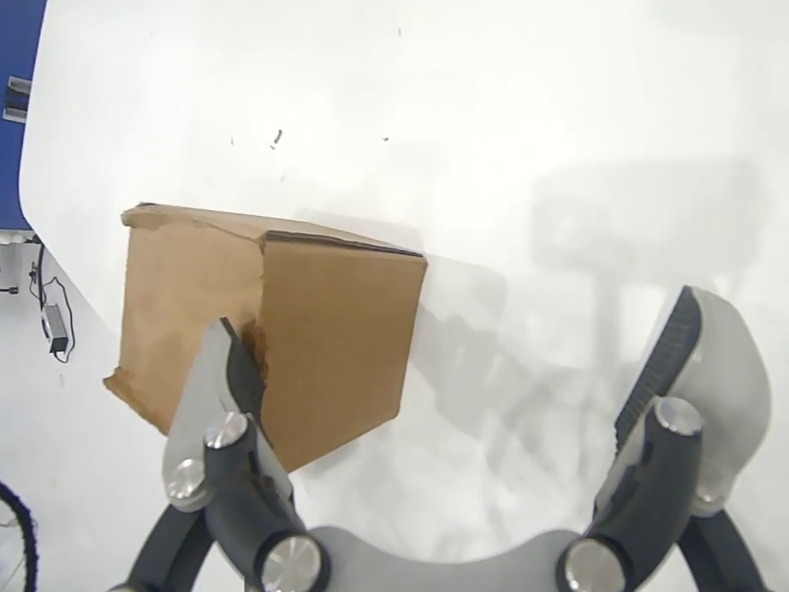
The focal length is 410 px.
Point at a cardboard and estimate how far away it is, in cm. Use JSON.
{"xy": [324, 306], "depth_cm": 12.8}
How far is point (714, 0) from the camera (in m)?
0.12
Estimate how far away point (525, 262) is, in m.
0.15
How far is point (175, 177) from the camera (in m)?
0.27
